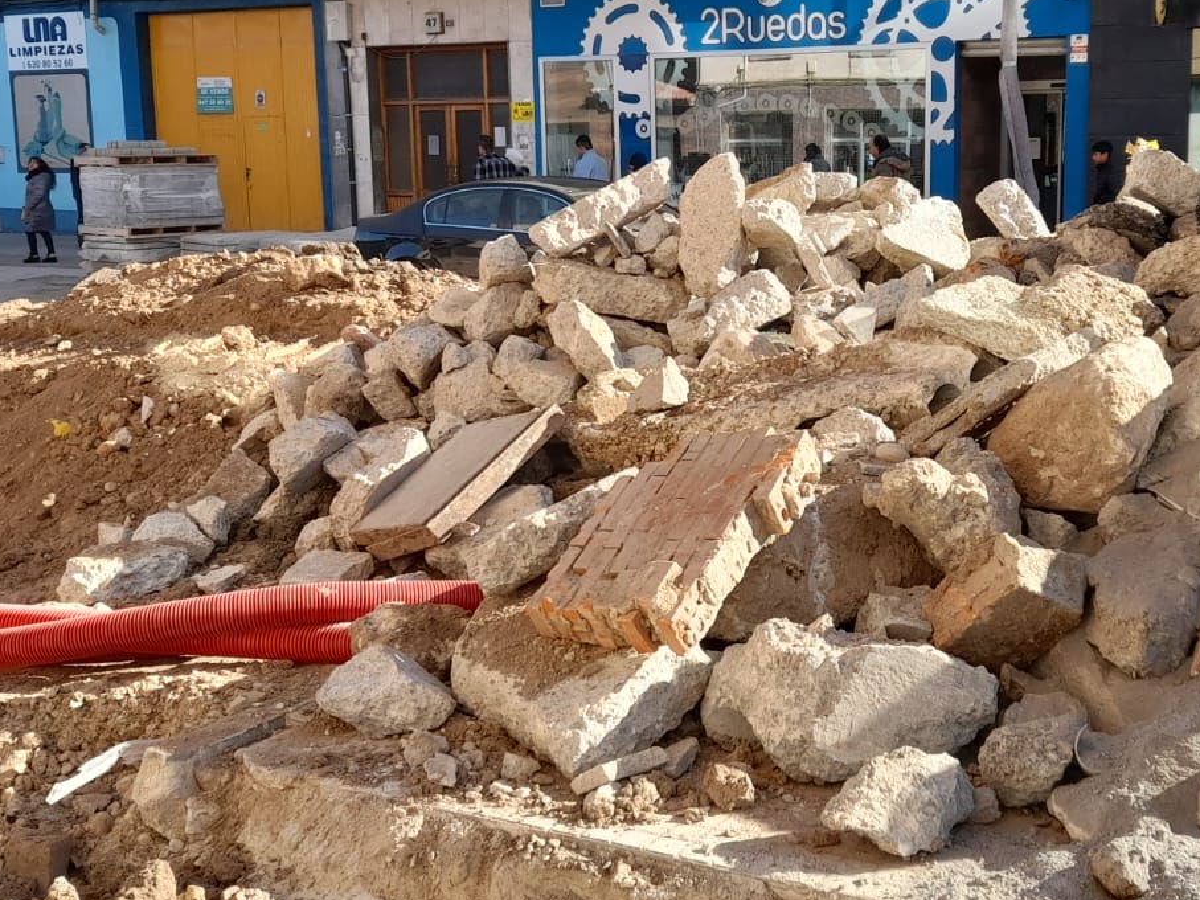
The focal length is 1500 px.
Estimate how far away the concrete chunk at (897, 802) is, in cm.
352.1
